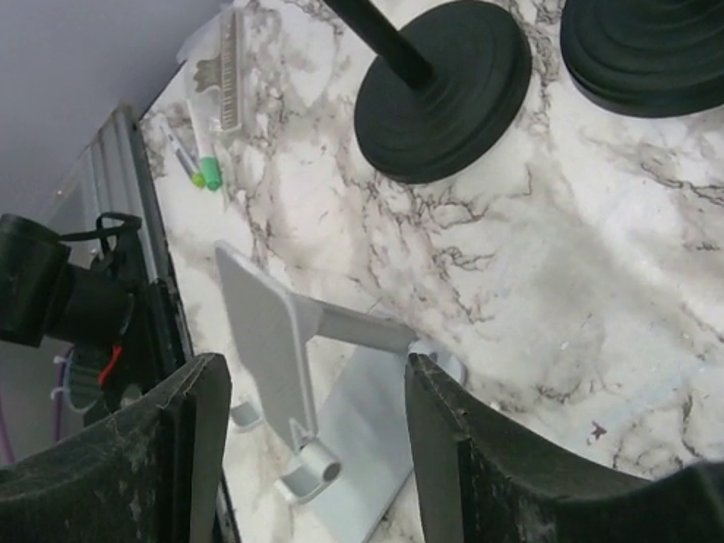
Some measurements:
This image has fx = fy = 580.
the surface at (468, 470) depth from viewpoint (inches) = 3.0
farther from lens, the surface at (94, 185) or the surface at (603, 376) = surface at (94, 185)
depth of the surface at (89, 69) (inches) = 24.1
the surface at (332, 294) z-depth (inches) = 13.8
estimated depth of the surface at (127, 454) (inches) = 3.1
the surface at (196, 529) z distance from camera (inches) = 4.3
